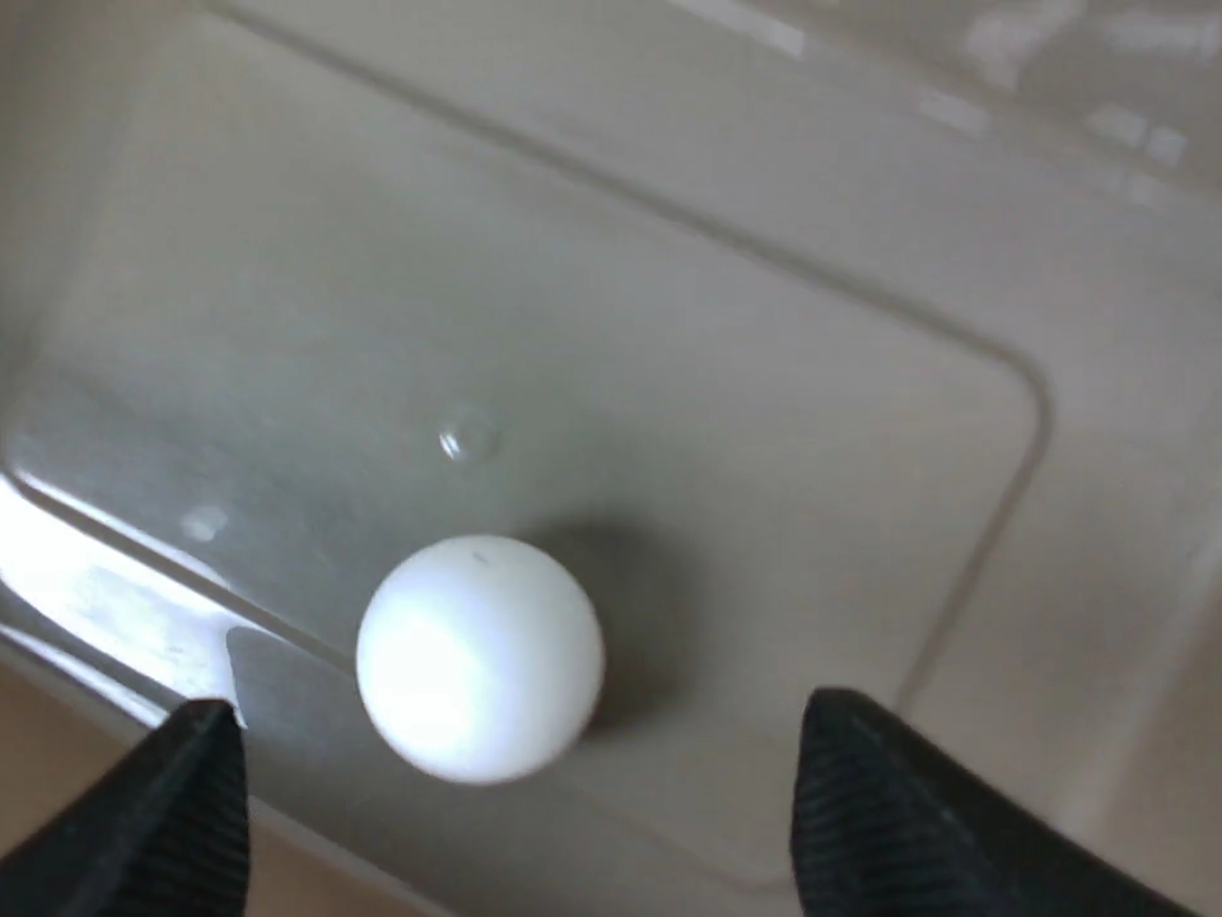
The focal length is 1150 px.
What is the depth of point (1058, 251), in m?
0.180
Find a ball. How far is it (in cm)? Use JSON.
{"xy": [477, 641], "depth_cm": 16.7}
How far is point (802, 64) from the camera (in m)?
0.187
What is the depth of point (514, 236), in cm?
19.9
